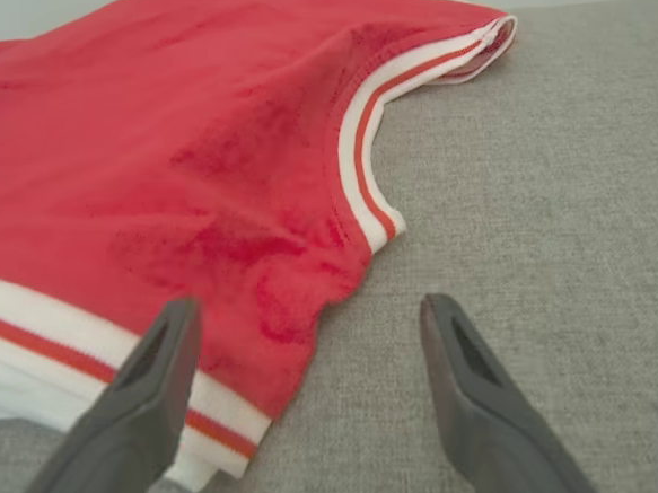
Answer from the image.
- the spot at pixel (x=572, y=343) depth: 14 centimetres
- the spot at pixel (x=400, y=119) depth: 24 centimetres
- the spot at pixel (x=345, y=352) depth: 15 centimetres
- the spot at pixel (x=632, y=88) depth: 24 centimetres
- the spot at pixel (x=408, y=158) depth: 21 centimetres
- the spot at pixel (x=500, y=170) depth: 20 centimetres
